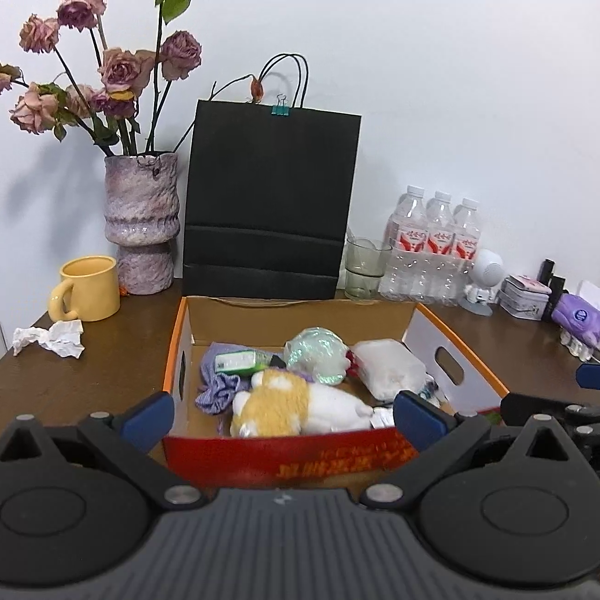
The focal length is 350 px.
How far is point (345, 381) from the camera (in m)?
0.42
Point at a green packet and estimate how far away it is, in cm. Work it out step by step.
Pixel: (243, 363)
Endpoints: (214, 363), (269, 363)
Span in pixels = 269 - 214 = 55 px
Real span ≈ 5.6 cm
Depth = focal length * real span / span in pixels = 350 * 5.6 / 55 = 35.6 cm
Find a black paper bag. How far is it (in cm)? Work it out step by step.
Pixel: (269, 180)
Endpoints: (187, 196), (348, 211)
Span in pixels = sqrt((348 - 187)^2 + (211 - 196)^2) = 162 px
Real span ≈ 25.0 cm
Depth = focal length * real span / span in pixels = 350 * 25.0 / 162 = 54.0 cm
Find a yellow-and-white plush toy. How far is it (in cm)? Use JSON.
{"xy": [282, 405], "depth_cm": 27.6}
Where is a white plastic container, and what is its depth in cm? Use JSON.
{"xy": [523, 297], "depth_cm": 64.1}
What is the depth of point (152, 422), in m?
0.12
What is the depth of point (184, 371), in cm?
35.4
